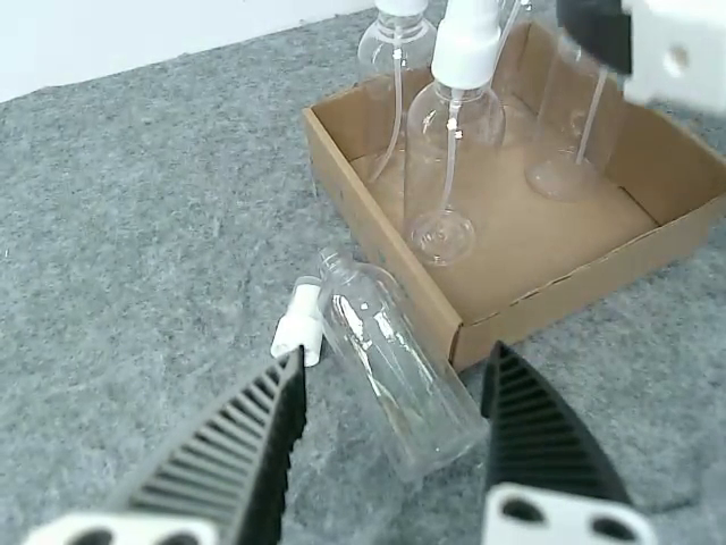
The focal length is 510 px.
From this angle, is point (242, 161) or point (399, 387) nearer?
point (399, 387)

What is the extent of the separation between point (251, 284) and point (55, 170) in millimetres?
165

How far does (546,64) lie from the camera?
301 mm

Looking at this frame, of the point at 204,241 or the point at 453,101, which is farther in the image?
the point at 204,241

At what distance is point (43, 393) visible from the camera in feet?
0.826

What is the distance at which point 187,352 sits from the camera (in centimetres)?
25.6

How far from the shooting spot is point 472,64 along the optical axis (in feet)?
0.597

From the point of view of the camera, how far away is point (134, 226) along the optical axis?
0.303m

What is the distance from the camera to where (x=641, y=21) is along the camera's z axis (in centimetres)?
14.3

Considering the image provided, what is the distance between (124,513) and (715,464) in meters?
0.232

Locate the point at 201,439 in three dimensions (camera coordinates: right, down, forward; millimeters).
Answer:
(-29, 29, 92)

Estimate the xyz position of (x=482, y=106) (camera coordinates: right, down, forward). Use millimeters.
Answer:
(47, -67, 200)

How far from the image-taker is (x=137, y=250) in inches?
11.56

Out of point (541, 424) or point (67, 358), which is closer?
point (541, 424)

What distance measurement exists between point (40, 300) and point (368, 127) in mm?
204

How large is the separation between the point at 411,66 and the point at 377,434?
169 mm

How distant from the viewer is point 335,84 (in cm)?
35.4
